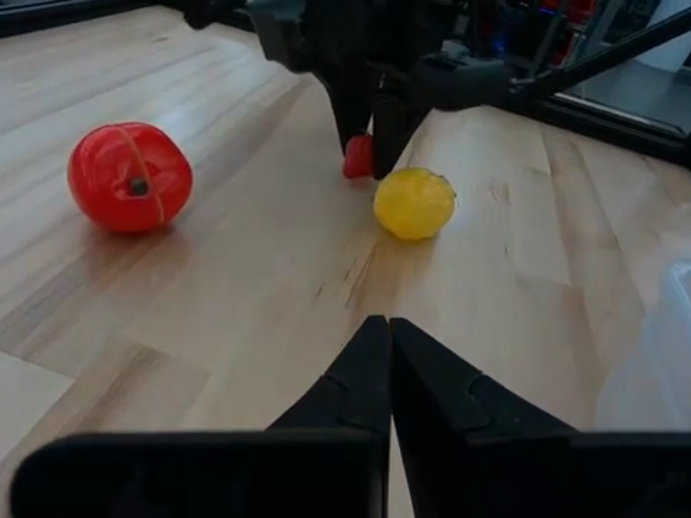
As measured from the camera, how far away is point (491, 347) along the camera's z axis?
25.0 cm

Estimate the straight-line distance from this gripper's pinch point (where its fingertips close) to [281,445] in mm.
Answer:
76

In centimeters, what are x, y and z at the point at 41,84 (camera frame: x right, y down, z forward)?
(-24.4, -14.0, 37.2)

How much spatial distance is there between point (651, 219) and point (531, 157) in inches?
4.98

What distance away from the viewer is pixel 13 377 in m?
0.18

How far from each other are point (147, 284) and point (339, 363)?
179 mm

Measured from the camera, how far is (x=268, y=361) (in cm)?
21.0

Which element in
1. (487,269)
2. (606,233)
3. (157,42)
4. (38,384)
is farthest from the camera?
(157,42)

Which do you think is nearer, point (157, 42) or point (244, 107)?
point (244, 107)

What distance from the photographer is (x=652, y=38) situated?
0.53m

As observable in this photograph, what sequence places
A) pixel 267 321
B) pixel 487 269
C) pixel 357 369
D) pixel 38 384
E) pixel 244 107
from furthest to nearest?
pixel 244 107 → pixel 487 269 → pixel 267 321 → pixel 38 384 → pixel 357 369

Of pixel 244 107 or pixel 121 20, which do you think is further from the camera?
pixel 121 20

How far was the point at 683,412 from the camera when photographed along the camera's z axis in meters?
0.15

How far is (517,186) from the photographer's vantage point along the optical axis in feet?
1.39

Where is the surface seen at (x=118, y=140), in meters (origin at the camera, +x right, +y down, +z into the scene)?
(-0.112, -0.059, 0.230)

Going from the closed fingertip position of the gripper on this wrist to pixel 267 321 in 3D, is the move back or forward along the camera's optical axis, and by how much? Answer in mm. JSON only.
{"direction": "forward", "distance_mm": 120}

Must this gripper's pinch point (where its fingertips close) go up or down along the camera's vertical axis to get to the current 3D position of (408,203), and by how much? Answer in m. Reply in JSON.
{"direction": "up", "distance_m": 0.054}

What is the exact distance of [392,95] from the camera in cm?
29.4

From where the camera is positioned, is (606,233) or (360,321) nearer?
(360,321)

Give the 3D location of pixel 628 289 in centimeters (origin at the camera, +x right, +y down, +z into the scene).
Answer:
(20.0, 2.2, 32.7)

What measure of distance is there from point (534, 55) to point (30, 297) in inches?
134.31

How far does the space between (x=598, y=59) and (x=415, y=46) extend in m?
0.40

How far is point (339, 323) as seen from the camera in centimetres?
23.9

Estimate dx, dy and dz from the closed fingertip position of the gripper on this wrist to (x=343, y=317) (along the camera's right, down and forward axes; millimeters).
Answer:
(-11, 10, 134)

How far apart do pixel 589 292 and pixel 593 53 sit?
1.289 ft

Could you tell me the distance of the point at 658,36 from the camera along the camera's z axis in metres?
0.52

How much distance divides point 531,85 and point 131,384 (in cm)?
58.2
